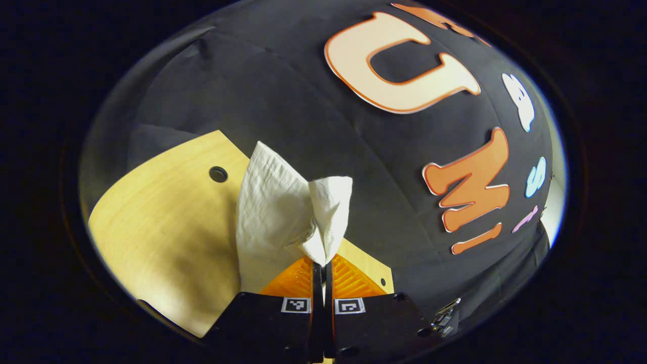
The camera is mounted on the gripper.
larger camera distance the surface at 387,267 or the surface at 321,117: surface at 387,267
the surface at 408,163 minus the surface at 401,74 depth (centimetres): 13
the surface at 445,144 z distance from camera (centimetres): 30
depth at the surface at 425,161 (centimetres): 35
camera-to-surface at 298,93 distance (centimetres): 33
point-to-point distance the surface at 445,144–the surface at 408,163 (centimetres): 12
